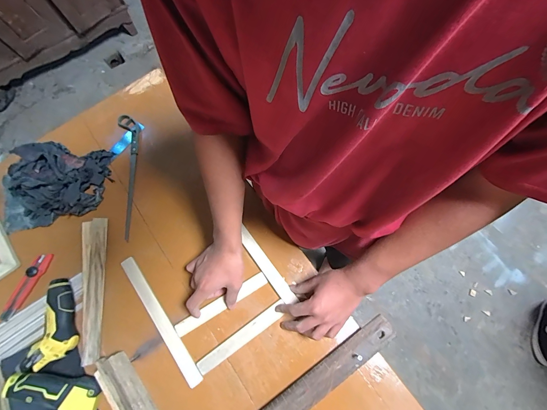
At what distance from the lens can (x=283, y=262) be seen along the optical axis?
23.67 inches

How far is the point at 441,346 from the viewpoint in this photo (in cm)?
122.6

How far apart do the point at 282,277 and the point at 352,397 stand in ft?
0.84

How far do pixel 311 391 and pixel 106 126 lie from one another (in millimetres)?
786

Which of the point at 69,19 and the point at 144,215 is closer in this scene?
the point at 144,215

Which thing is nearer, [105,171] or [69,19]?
[105,171]

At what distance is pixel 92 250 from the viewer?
59.8cm

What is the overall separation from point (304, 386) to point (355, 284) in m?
0.22

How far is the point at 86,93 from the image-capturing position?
1787mm

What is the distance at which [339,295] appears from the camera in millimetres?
490

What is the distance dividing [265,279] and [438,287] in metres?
1.11

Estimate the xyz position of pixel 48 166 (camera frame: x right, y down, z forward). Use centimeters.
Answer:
(-53.0, -9.2, 64.9)

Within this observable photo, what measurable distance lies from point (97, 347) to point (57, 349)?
0.211 ft

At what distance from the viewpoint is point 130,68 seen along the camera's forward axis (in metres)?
1.74

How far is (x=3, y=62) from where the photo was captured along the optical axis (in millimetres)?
1496

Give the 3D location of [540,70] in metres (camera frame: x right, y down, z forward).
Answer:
(0.157, -0.079, 0.162)

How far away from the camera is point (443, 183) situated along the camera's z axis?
255 millimetres

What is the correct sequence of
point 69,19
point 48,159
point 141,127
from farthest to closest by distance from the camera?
1. point 69,19
2. point 141,127
3. point 48,159

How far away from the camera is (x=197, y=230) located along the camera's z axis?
64.0 centimetres

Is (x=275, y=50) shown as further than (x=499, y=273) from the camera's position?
No

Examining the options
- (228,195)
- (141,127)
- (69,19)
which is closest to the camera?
(228,195)

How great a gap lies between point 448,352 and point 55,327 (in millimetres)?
1445

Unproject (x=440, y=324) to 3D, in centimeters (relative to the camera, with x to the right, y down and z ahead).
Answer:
(76.4, 54.7, 125.9)
